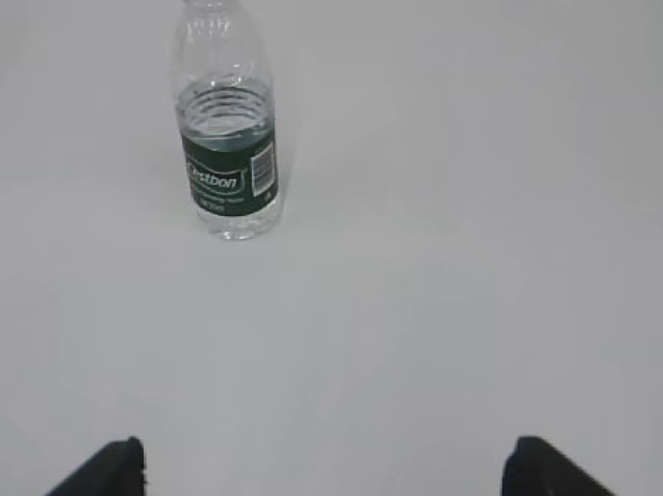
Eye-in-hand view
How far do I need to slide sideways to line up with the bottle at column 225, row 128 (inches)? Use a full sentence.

The horizontal offset in the image from the tool tip to the bottle at column 225, row 128 is 1.8 in to the left.

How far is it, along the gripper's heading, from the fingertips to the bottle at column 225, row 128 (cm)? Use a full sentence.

The remaining forward travel before the fingers are even with the bottle at column 225, row 128 is 30.6 cm.

